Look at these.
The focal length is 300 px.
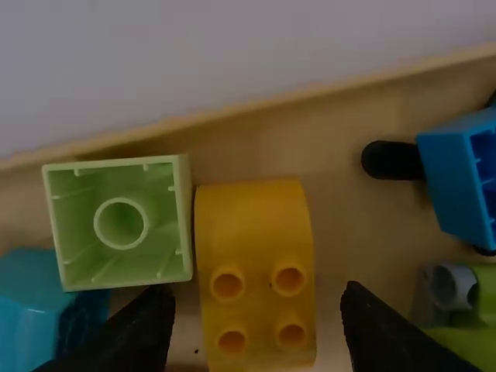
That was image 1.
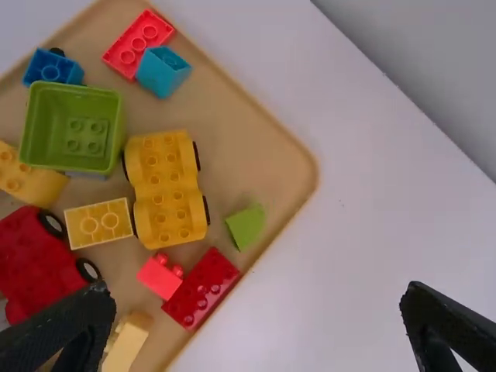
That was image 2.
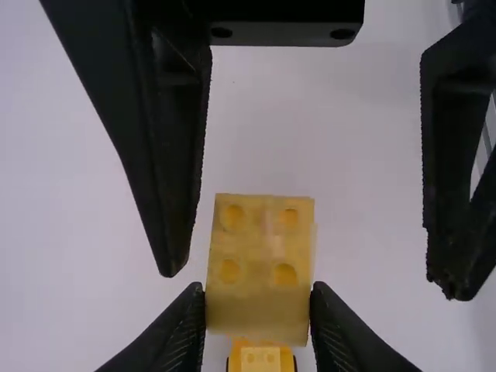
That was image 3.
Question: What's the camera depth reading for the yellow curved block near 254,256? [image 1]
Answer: 3.3 inches

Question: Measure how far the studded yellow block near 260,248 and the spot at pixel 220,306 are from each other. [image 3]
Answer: 0.8 inches

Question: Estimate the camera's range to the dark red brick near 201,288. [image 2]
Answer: 10.0 inches

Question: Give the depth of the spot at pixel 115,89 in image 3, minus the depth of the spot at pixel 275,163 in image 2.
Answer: -9.4 inches

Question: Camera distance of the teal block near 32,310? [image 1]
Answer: 2.8 inches

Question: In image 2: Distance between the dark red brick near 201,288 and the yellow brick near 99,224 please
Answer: 3.9 inches

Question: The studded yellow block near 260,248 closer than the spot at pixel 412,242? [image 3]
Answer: yes

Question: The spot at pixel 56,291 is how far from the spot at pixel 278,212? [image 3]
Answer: 12.2 inches

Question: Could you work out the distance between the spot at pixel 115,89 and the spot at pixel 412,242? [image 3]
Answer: 12.7 inches

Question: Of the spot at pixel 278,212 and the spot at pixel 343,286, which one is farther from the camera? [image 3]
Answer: the spot at pixel 343,286

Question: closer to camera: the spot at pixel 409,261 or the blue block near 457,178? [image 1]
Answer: the blue block near 457,178

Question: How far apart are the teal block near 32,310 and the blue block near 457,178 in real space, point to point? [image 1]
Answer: 4.4 inches

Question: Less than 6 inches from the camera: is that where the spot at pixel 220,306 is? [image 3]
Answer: yes

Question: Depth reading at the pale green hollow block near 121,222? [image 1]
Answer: 3.2 inches

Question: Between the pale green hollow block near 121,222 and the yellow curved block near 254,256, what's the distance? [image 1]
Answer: 1.5 inches

